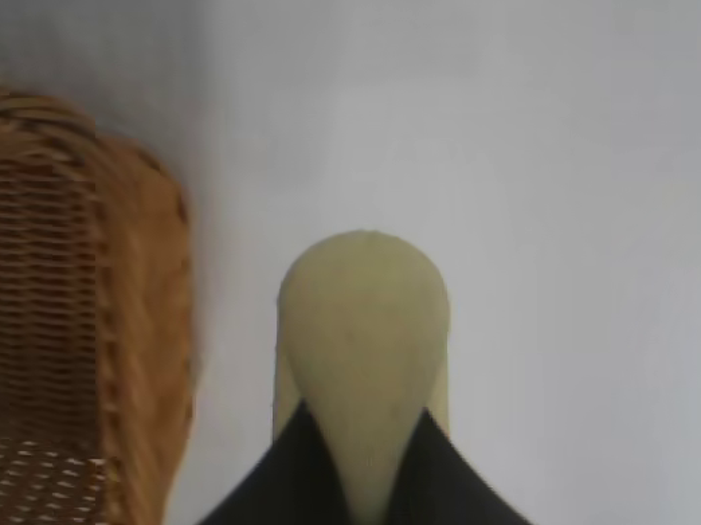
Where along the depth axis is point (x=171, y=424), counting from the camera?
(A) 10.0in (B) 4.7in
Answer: A
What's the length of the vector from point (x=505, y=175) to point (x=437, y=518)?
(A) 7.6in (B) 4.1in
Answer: A
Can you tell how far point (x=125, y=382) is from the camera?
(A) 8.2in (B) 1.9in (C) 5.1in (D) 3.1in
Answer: A
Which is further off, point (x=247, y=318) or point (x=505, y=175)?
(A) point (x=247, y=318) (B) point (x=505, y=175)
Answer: A
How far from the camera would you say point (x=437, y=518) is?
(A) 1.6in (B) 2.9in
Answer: B
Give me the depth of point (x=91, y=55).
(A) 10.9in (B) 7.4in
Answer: A
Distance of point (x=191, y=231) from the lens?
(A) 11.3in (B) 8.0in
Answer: A
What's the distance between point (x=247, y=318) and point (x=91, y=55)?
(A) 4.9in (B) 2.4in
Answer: A
